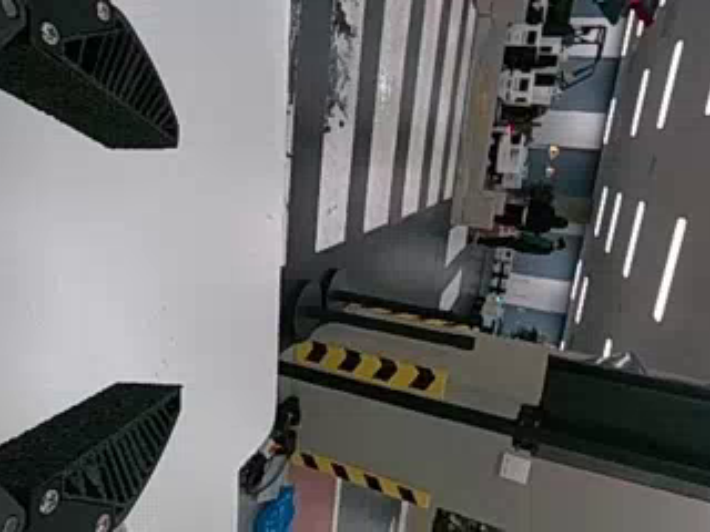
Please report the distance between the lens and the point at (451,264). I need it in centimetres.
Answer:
719
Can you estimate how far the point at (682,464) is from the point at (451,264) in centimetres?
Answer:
595
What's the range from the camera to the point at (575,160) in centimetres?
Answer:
1196
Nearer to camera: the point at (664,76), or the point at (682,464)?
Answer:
point at (682,464)
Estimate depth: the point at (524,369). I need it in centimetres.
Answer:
249
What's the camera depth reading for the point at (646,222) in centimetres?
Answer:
714
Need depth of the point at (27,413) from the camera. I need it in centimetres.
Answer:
32
